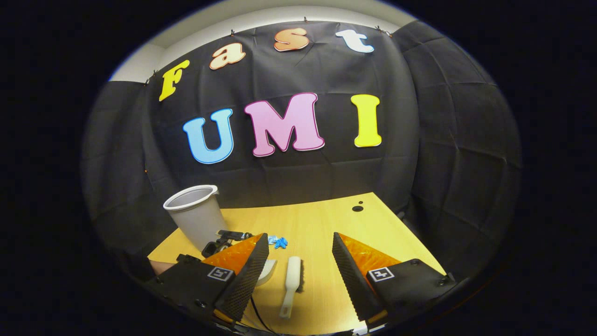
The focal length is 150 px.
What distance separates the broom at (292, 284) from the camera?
Close to 24.6 centimeters.
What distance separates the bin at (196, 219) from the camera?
Close to 36.6 centimeters.
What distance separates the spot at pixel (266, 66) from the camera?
Close to 54.5 centimeters.
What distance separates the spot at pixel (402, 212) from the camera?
Close to 81.8 centimeters.
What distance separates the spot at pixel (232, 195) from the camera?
Close to 74.1 centimeters.
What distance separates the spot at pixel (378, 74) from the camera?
Close to 55.0 centimeters.
